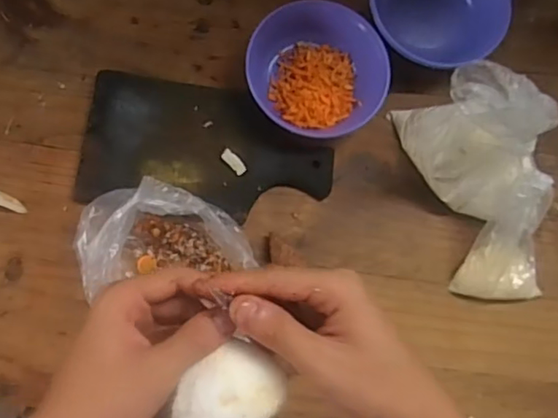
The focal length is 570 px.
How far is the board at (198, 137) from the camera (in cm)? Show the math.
Endpoints: (83, 135), (333, 175)
Physical size ≈ 26.8 cm
Apparent size = √((333 - 83)² + (175 - 135)²) = 253 px
Distance = focal length · physical size / apparent size = 570 · 26.8 / 253 = 60.4 cm
